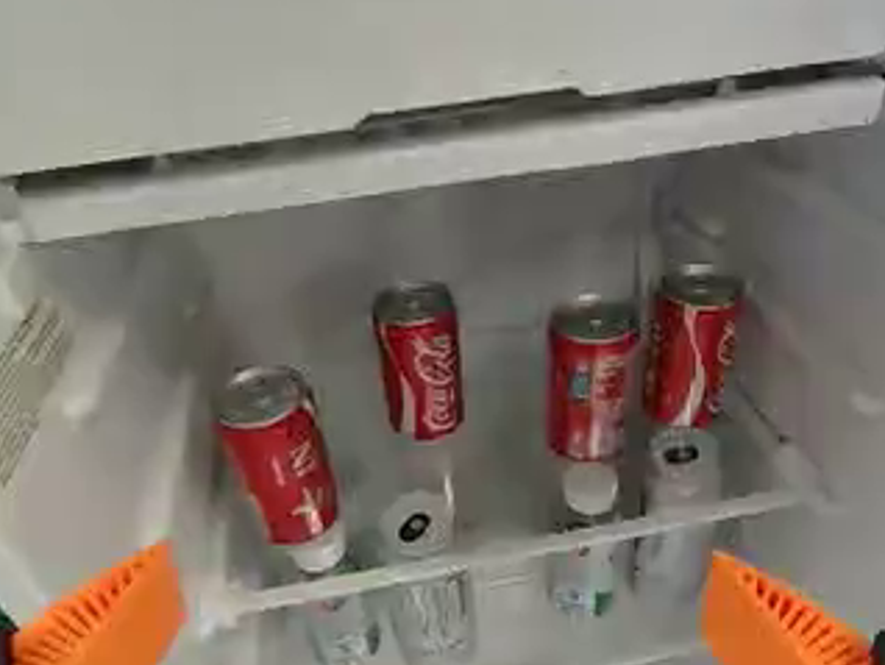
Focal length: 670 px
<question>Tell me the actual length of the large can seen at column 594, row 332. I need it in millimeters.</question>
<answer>108 mm, roughly.</answer>
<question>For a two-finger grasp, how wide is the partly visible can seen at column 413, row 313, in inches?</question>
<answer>Best guess: 2.1 in.</answer>
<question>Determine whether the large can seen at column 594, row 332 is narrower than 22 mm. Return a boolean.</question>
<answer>False</answer>
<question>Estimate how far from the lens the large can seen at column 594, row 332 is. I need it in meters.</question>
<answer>Around 0.402 m.</answer>
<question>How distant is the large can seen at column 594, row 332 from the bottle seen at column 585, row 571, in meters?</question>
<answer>My estimate is 0.209 m.</answer>
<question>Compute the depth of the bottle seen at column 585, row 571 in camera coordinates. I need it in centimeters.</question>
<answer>The bottle seen at column 585, row 571 sits about 52.0 cm away.</answer>
